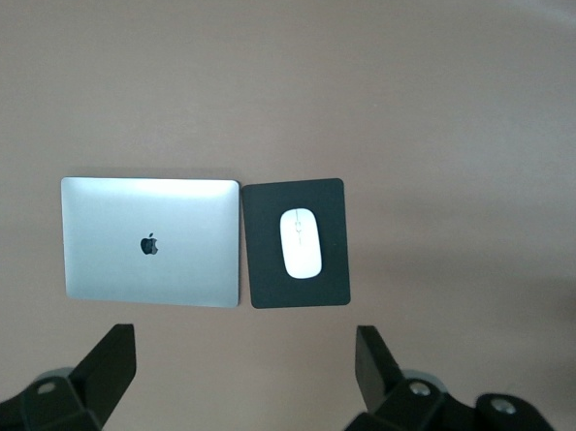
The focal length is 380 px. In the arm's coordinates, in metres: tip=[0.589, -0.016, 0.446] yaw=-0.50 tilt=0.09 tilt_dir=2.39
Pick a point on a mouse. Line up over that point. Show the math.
Mouse: pixel (299, 225)
Spot straight below the gripper: (287, 223)
Error right in the image: about 0.018 m
Error up in the image: about -0.002 m
Image right, in the arm's axes = (cos(yaw), sin(yaw)) = (cos(-0.50), sin(-0.50)) = (0.878, -0.479)
Image up, in the arm's axes = (-sin(yaw), cos(yaw)) = (0.479, 0.878)
Move = error right * image right + error up * image up = 0.018 * (0.878, -0.479) + (-0.002) * (0.479, 0.878) = (0.015, -0.010) m
Goal = tip + move = (0.589, -0.016) + (0.015, -0.010) = (0.604, -0.026) m
Distance to move = sqrt(0.015^2 + (-0.010)^2) = 0.018 m
Lined up already (within 0.02 m)? 0.018 < 0.02, so yes
